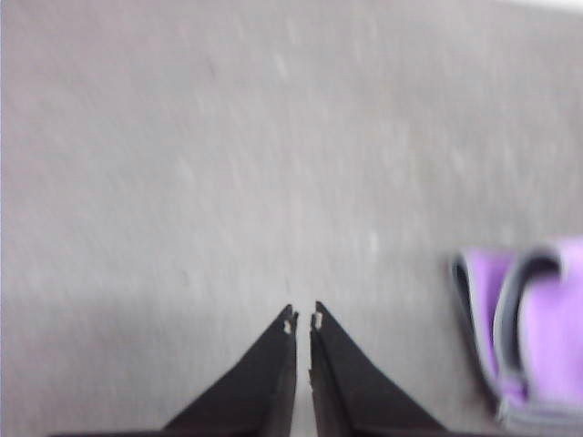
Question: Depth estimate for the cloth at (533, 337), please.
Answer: 30.2 centimeters.

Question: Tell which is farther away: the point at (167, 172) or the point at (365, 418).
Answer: The point at (167, 172).

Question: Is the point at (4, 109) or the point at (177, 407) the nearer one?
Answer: The point at (177, 407).

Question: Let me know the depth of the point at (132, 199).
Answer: 33.4 centimeters.

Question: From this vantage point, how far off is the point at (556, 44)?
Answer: 64.9 centimeters.

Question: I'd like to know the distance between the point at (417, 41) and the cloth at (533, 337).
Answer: 43.0 centimeters.

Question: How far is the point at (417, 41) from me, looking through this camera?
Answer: 57.6 centimeters.

